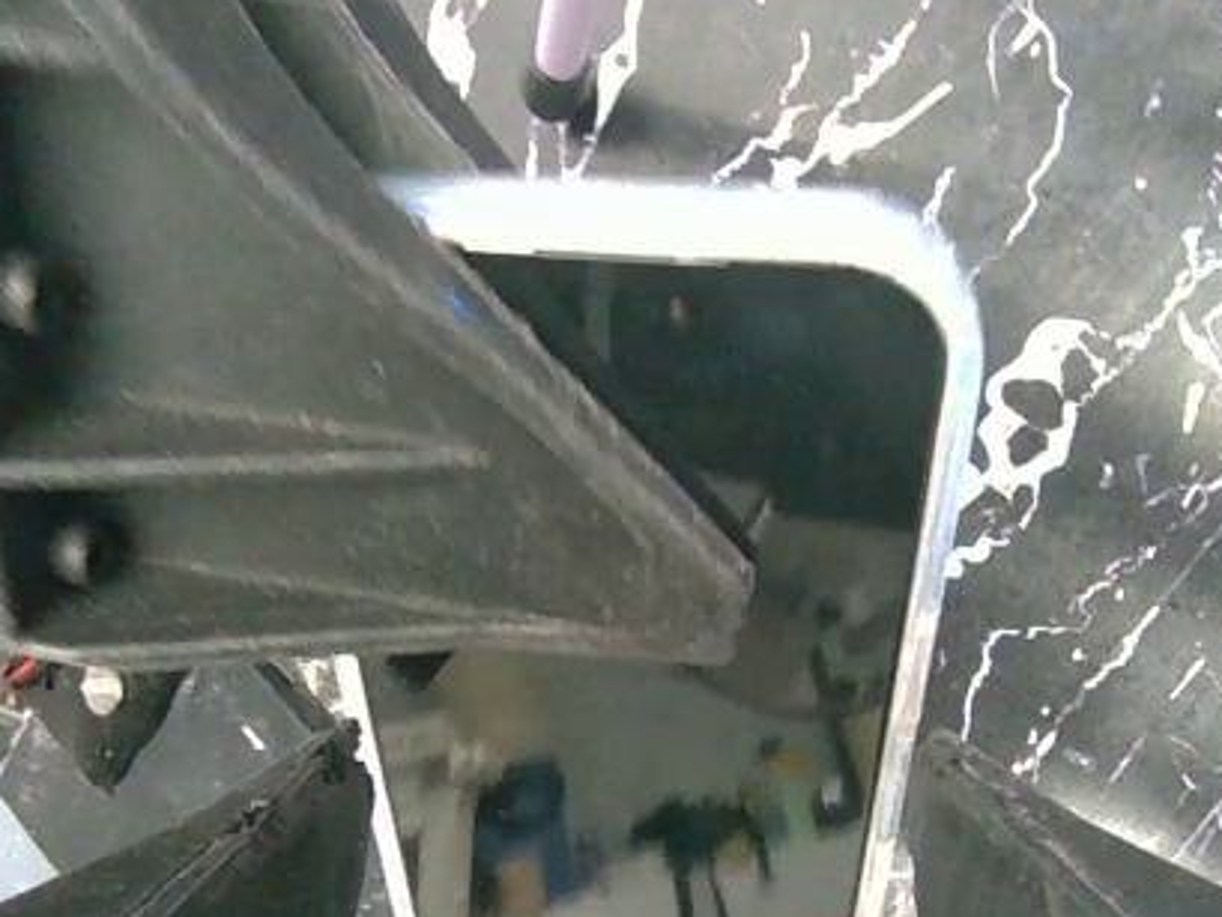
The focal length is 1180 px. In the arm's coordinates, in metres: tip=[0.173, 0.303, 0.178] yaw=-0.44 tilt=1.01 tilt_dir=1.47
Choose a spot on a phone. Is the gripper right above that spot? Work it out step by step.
Phone: at (634, 855)
Going straight down, the gripper lands at: (665, 758)
Error right in the picture ≈ -0.012 m
Error up in the picture ≈ -0.015 m
Picture right, in the arm's axes = (cos(yaw), sin(yaw)) = (cos(-0.44), sin(-0.44)) = (0.905, -0.426)
Picture up, in the arm's axes = (-sin(yaw), cos(yaw)) = (0.426, 0.905)
Move = error right × picture right + error up × picture up = -0.012 × (0.905, -0.426) + (-0.015) × (0.426, 0.905) = (-0.017, -0.008) m
Target = tip + move = (0.173, 0.303) + (-0.017, -0.008) = (0.156, 0.295) m
Distance to move = √((-0.017)² + (-0.008)²) = 0.019 m
Lined up (within 0.02 m)? 0.019 < 0.02, so yes
